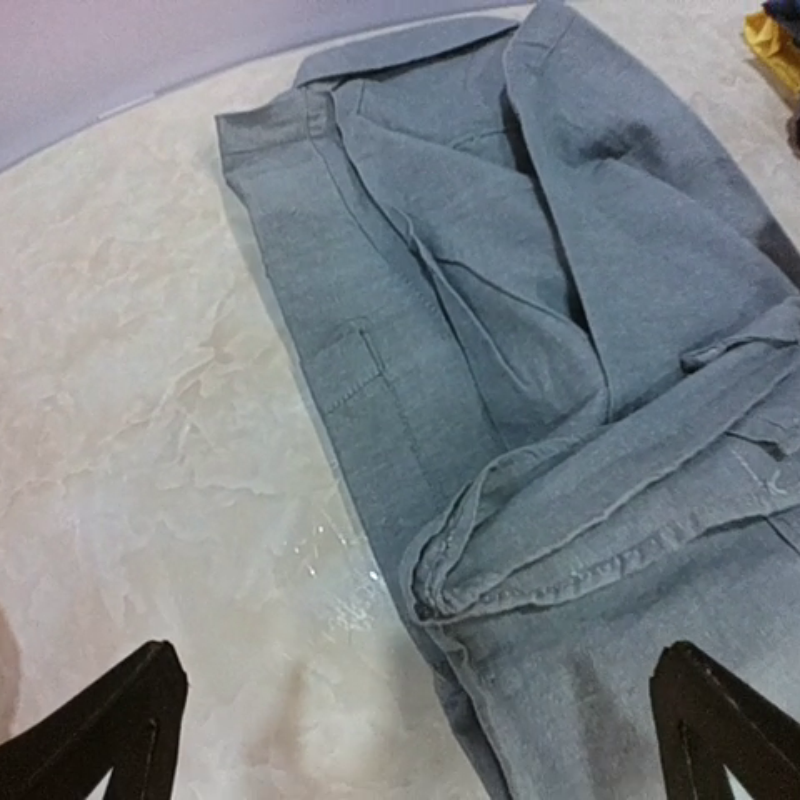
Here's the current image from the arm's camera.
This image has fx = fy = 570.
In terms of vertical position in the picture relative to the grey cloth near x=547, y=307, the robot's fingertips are further down.
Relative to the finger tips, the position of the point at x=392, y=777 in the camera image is lower.
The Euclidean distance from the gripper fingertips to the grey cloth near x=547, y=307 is 6.4 inches.
